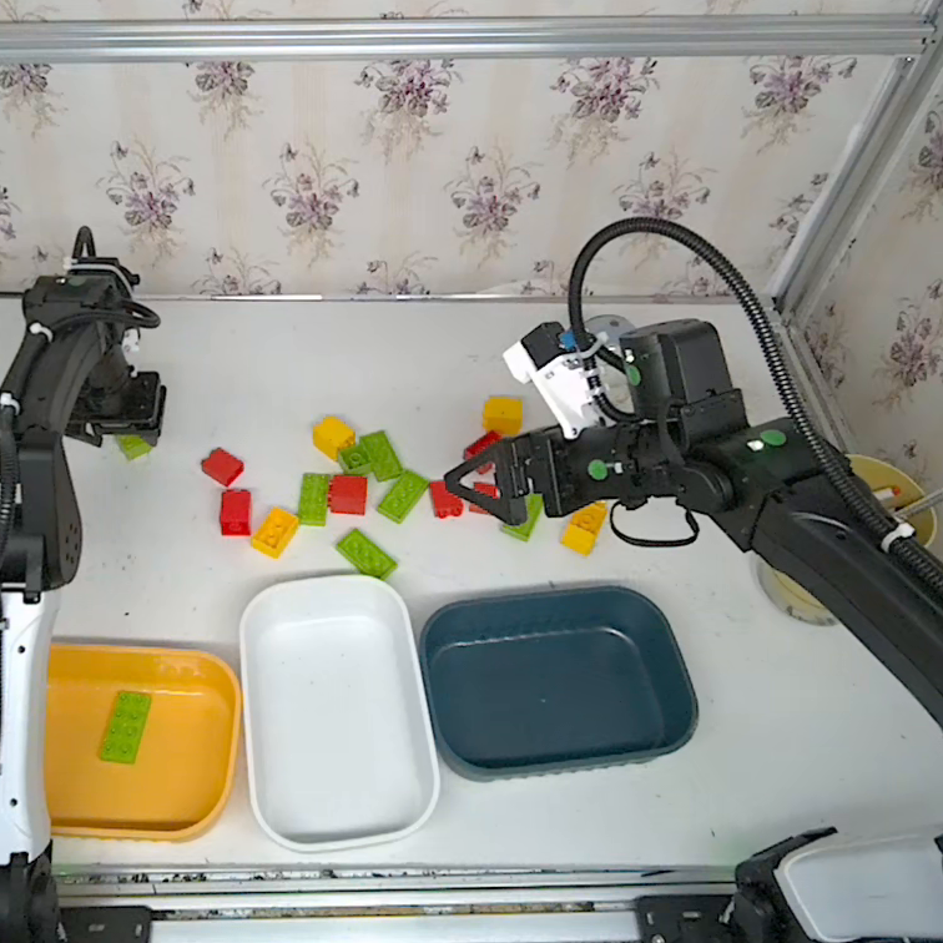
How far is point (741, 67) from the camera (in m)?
1.06
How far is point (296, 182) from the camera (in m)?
1.17
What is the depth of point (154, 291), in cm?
124.6
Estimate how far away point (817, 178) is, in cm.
115.8
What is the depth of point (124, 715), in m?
0.86
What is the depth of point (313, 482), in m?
1.04
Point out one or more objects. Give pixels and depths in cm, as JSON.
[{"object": "long green lego brick", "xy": [129, 711], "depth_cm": 86.7}, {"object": "dark teal plastic tray", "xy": [540, 680], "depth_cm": 91.6}, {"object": "white plastic tray", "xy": [341, 744], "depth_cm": 85.6}]
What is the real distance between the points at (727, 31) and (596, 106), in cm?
16.2
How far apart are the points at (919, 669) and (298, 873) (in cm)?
55.3
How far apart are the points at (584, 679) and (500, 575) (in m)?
0.13
